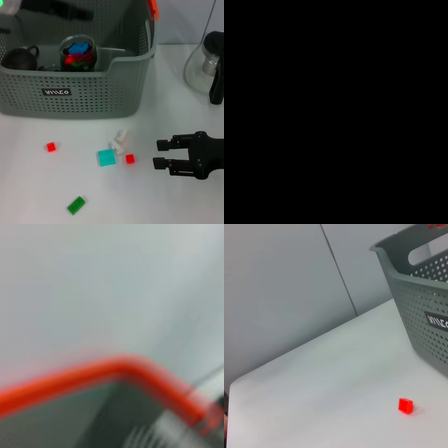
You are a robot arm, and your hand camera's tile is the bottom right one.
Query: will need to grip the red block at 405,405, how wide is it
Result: About 2.0 cm, judging by the image.
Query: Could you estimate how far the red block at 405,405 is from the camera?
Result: That's 41.8 cm.
